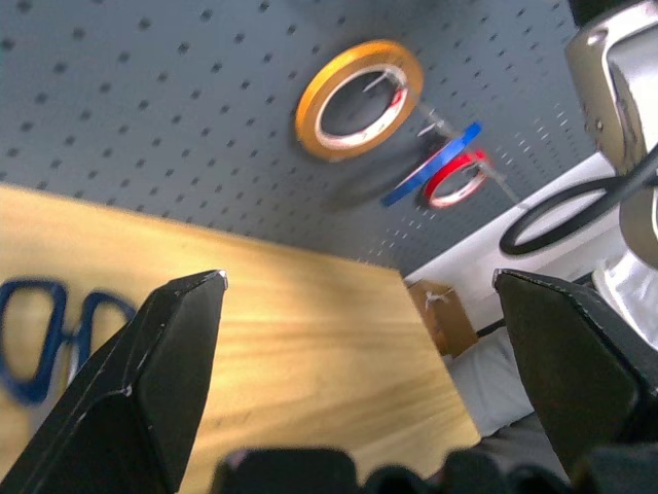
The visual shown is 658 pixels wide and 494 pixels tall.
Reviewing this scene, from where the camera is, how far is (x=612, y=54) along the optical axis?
14.5cm

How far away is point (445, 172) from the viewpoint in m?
0.448

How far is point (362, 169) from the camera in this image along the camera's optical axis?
0.406 meters

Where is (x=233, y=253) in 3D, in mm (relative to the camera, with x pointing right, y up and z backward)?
(-95, -4, -408)

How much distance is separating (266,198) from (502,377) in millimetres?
666

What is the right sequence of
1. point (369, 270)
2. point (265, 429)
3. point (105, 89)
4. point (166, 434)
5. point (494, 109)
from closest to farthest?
point (166, 434) → point (105, 89) → point (265, 429) → point (494, 109) → point (369, 270)

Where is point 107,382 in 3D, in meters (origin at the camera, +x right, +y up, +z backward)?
(-0.034, -0.020, -0.061)

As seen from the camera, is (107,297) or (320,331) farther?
(320,331)

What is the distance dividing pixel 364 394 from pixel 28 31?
15.87 inches

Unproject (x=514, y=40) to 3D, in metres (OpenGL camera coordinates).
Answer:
(0.154, 0.173, -0.330)

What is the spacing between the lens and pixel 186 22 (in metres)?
0.226

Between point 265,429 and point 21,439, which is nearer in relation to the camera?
point 21,439

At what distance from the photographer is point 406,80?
0.316m

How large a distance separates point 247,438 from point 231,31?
0.283m

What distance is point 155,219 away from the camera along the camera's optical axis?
0.359 m

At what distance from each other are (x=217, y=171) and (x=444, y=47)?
0.675 feet

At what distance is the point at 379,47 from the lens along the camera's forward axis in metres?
0.279

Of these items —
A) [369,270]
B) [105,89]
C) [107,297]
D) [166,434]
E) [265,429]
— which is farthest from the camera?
[369,270]

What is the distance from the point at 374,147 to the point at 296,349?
8.23 inches

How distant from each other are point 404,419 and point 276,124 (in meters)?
0.351

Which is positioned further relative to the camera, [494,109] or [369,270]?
[369,270]

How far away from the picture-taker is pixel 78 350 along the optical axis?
24.5 centimetres

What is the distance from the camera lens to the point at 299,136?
1.048 feet
